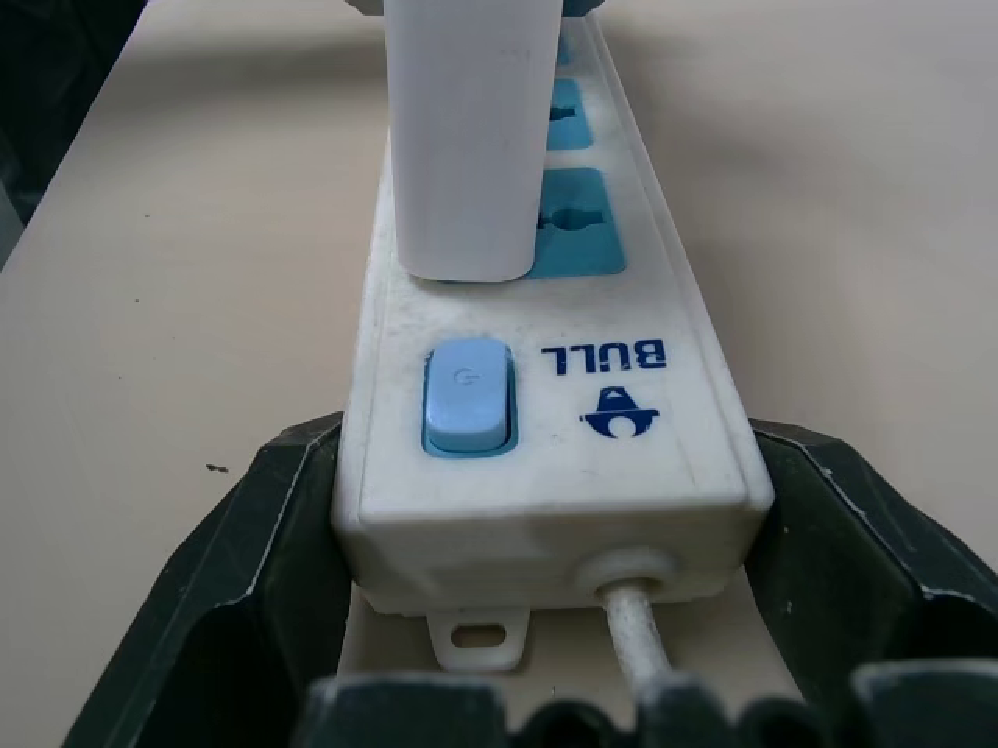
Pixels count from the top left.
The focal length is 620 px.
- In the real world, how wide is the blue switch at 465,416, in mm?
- 11 millimeters
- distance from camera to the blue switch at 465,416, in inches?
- 3.0 inches
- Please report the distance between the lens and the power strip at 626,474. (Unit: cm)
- 7.4 centimeters
